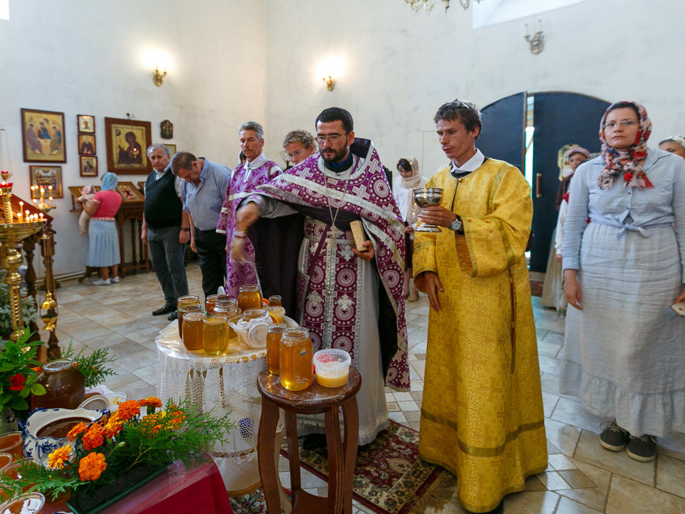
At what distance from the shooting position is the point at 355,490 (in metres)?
2.31

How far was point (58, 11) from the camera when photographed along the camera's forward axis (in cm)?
669

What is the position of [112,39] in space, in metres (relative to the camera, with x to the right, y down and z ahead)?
(-3.98, -3.75, 7.44)

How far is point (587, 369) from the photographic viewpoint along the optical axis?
2.89m

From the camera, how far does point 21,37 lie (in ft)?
20.5

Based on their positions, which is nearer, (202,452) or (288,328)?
(202,452)

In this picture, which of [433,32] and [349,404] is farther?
[433,32]

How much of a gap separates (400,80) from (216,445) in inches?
291

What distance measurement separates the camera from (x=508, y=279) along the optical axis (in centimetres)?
217

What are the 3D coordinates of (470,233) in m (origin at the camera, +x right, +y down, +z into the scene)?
(0.56, -0.10, 2.03)

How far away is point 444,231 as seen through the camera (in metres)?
2.29

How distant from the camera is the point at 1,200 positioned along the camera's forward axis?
134 inches

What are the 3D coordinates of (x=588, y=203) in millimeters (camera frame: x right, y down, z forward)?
(1491, -322, 2858)

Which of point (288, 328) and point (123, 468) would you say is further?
point (288, 328)

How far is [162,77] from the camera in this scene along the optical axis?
820cm

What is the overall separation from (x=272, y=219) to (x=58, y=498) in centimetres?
171

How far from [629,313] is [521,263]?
3.01 ft

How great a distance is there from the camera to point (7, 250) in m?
3.21

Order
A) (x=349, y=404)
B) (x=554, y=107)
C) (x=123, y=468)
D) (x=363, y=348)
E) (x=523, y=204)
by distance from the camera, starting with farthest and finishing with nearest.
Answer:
(x=554, y=107) > (x=363, y=348) > (x=523, y=204) > (x=349, y=404) > (x=123, y=468)

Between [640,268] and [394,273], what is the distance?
4.39 ft

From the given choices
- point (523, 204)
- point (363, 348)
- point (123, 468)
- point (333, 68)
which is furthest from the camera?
point (333, 68)

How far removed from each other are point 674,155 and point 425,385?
5.93ft

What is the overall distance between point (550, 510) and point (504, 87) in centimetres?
608
